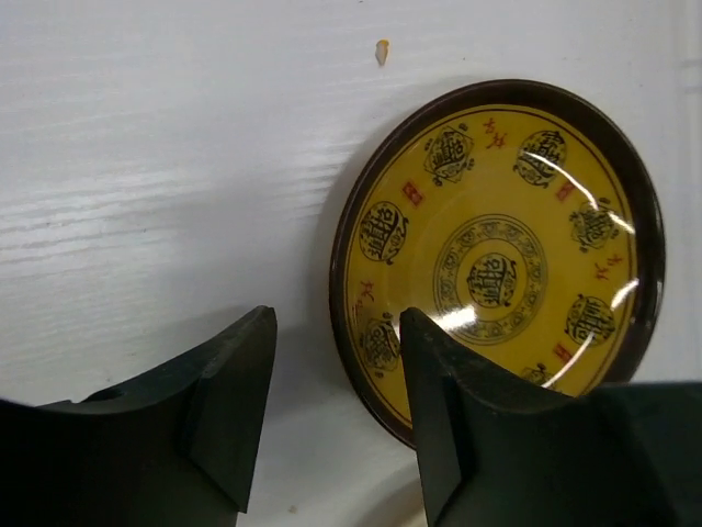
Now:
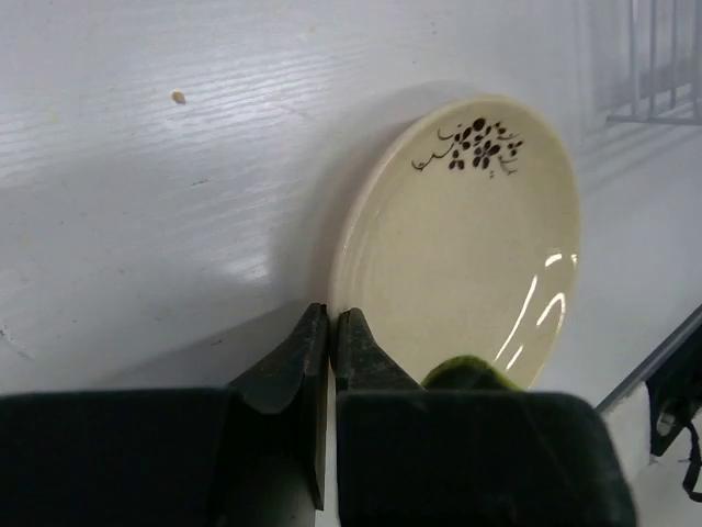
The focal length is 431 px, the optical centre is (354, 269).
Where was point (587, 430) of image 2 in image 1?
on the gripper
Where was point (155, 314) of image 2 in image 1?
out of view
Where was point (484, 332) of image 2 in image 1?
out of view
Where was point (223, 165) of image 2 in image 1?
out of view
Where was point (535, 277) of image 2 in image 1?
out of view
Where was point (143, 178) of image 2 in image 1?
out of view
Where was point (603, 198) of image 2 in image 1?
out of view
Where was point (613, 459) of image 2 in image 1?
on the gripper
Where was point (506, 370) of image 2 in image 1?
out of view
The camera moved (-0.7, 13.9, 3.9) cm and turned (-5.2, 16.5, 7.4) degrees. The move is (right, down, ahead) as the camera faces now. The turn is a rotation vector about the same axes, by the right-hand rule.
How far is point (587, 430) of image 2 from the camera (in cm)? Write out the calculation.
Same point in image 1: it moves with the camera, so can't triangulate
Depth ≈ 3.2 cm
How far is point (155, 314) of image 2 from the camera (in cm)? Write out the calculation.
Same point in image 1: out of view, so can't triangulate
Depth ≈ 12.7 cm
